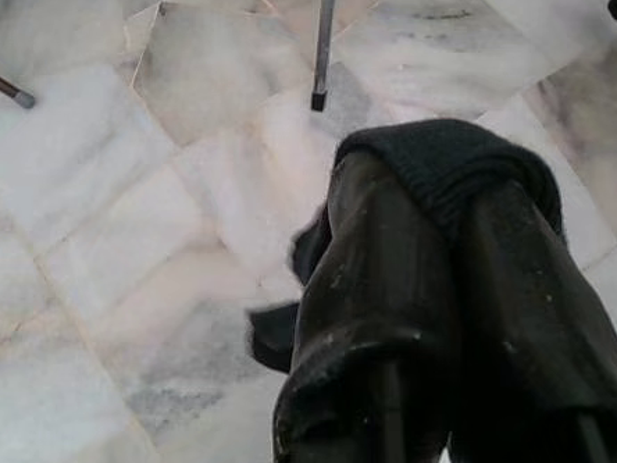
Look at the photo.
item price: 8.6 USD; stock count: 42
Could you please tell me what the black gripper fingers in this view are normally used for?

They are normally used for grasping and holding objects.

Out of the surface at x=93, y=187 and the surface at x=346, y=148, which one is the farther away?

the surface at x=93, y=187

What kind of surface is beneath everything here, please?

A marble-like tiled floor

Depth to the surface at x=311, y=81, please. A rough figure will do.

approx. 102 cm

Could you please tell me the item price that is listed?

The listed item price is 8.6 USD.

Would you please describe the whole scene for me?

A black gripper reaches in from the lower right, with a dark piece of cloth at its fingertips. Below it is a pale stone floor with grey and pinkish patches. A thin metal leg with a dark tip stands near the top, and the end of another leg shows at the left edge.

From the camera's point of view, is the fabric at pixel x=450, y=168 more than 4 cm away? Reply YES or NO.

YES

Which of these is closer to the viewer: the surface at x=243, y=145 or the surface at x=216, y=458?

the surface at x=216, y=458

